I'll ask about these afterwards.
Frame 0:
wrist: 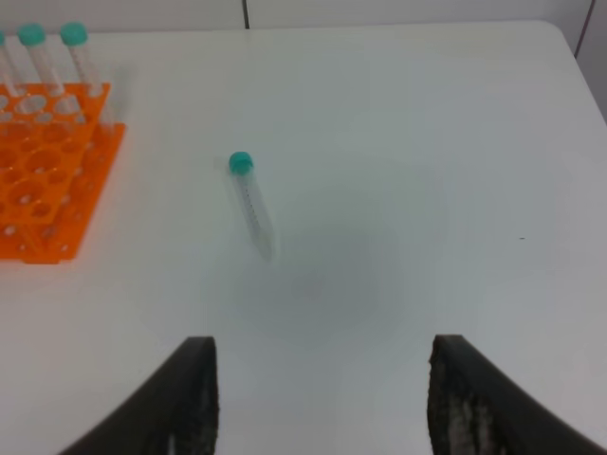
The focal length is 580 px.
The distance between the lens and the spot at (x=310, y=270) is 356 mm.
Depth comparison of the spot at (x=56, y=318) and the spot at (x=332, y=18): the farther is the spot at (x=332, y=18).
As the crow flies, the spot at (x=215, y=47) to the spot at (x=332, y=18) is 117 mm.
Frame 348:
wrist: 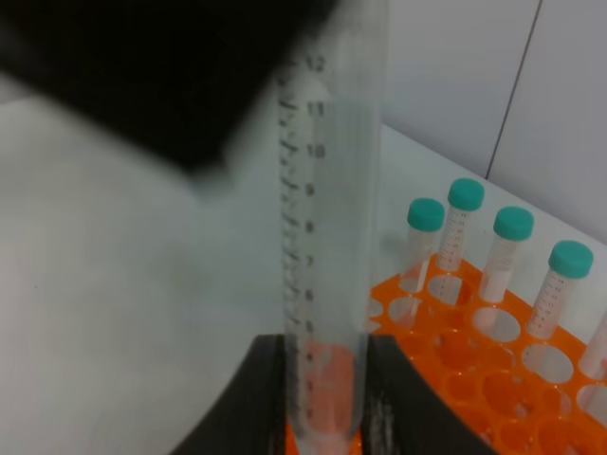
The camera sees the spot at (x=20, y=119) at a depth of 605 mm.
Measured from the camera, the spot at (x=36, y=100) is 639 mm away.
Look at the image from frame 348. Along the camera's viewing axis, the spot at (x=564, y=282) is 323 mm out.
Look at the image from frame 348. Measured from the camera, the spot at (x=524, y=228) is 330 mm away.
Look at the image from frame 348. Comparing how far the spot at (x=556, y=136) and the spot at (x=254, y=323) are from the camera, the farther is the spot at (x=556, y=136).
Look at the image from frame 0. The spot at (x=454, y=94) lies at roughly 474 mm from the camera.
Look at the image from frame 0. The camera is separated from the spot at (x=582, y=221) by 380 mm.
